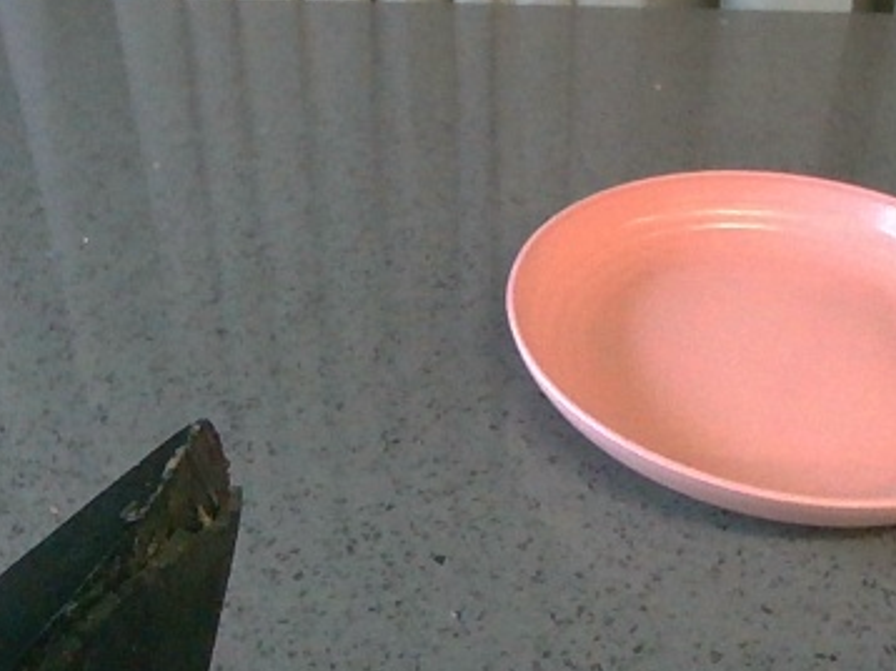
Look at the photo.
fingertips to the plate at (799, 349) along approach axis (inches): 8
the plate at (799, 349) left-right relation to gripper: right
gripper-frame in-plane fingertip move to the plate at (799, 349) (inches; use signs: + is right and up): 3, -6
